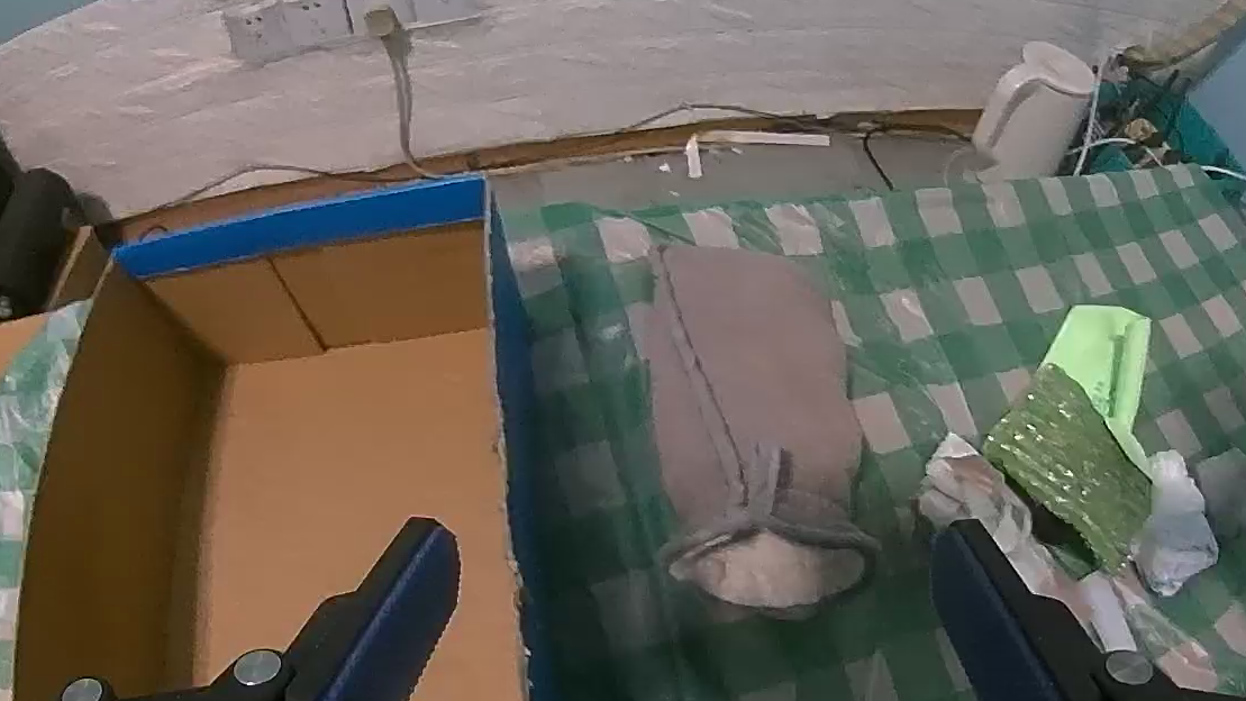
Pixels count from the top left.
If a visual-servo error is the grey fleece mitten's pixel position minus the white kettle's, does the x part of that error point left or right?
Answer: left
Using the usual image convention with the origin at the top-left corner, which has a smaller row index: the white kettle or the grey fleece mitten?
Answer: the white kettle
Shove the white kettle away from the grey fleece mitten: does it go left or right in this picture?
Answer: right
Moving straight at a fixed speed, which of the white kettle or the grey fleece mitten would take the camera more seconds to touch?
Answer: the white kettle
